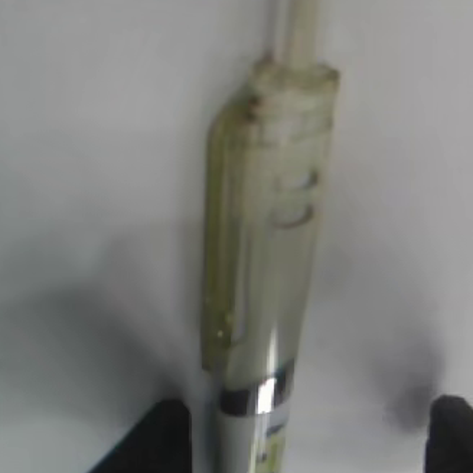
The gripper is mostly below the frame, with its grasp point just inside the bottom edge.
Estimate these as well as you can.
Could you tell me the side and height adjustment to line the gripper up with the pen seen at (270, 134)? I need it in inches. Roughly is fine.
Move 0 inches to the left and 2 inches up.

How far does the pen seen at (270, 134) lie from the point of view of this shot? I need it in inches. Roughly is fine.
3 inches, roughly.

